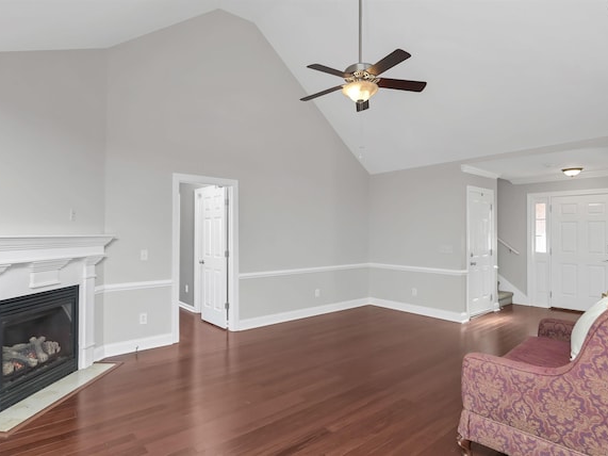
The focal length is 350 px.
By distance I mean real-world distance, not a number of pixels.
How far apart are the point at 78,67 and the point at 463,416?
14.7ft

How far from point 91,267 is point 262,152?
278 cm

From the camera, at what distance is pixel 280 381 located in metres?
3.32

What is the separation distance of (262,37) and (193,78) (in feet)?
4.46

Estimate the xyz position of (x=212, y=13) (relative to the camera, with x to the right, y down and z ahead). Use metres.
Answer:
(-1.20, -2.79, 4.53)

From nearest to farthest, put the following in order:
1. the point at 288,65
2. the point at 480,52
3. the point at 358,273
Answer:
1. the point at 480,52
2. the point at 288,65
3. the point at 358,273

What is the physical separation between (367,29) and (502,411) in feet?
13.4

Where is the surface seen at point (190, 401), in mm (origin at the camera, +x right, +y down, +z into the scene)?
(-956, 1448, 2908)

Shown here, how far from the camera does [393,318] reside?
230 inches

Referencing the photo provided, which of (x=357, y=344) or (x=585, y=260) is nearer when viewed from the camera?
(x=357, y=344)

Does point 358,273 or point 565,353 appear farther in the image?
point 358,273

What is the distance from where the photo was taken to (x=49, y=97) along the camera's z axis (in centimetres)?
319

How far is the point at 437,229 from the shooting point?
19.6ft

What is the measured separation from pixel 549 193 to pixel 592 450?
19.8 feet

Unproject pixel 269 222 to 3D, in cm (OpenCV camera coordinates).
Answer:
(-53, -9, 534)

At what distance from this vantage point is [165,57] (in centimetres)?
418

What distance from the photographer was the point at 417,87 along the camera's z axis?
10.4ft

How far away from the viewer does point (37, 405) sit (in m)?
2.74

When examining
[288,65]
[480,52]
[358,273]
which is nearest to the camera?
[480,52]

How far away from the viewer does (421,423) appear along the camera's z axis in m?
2.64

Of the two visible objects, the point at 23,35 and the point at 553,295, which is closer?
the point at 23,35

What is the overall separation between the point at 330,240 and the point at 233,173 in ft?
7.11

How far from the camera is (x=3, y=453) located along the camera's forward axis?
7.08ft
